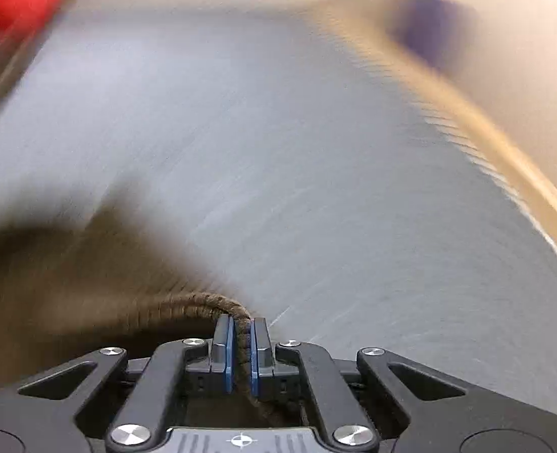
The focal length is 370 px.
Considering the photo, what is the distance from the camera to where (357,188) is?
43.8cm

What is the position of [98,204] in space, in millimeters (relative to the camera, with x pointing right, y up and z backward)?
(-164, 21, -328)

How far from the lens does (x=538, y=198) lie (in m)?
0.515

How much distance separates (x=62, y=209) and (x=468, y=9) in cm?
139.1

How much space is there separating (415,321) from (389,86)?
23.94 inches

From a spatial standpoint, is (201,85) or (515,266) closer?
(515,266)

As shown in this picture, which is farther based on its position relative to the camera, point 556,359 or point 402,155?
point 402,155

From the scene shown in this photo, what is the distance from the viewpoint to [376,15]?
4.778 ft

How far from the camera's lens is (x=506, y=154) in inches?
23.27

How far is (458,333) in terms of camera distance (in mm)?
297

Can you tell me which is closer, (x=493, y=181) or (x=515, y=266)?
(x=515, y=266)

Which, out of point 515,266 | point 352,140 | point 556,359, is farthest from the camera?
point 352,140

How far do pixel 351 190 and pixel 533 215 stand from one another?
0.984 feet

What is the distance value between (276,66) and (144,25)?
37.0 cm

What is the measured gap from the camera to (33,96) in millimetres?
463

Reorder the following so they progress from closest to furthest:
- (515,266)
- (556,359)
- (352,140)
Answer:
(556,359), (515,266), (352,140)

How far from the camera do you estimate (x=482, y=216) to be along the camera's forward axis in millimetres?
446

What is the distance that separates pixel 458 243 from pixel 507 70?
95.9 centimetres

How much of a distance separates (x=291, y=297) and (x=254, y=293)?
0.030m

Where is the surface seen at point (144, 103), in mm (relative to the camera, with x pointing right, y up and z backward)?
(-181, 172, -492)

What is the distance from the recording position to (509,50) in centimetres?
97.2

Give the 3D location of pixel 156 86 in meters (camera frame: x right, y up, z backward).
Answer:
(-0.180, 0.213, -0.536)

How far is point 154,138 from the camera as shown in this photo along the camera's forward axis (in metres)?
0.431
